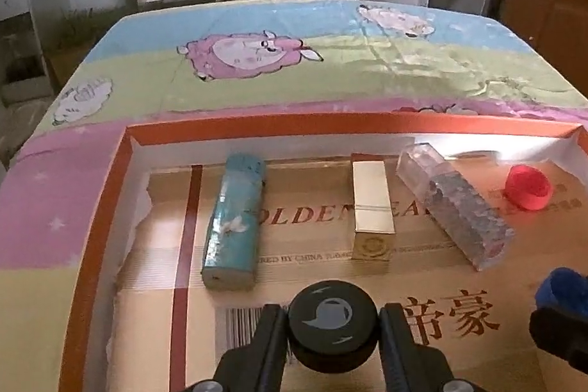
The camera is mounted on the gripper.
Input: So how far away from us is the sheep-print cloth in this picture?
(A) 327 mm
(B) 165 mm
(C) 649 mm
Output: A
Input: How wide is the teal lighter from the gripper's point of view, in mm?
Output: 22 mm
